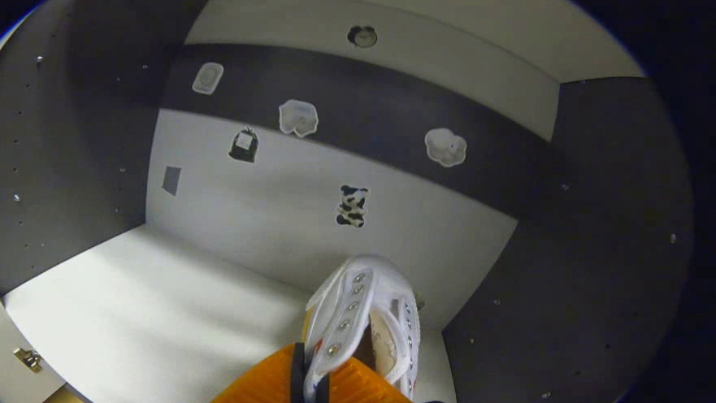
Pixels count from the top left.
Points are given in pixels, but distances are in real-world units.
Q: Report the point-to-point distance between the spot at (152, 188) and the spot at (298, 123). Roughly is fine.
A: about 241 mm
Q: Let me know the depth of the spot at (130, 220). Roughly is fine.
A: about 266 mm
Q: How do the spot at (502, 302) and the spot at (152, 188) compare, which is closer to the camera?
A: the spot at (502, 302)
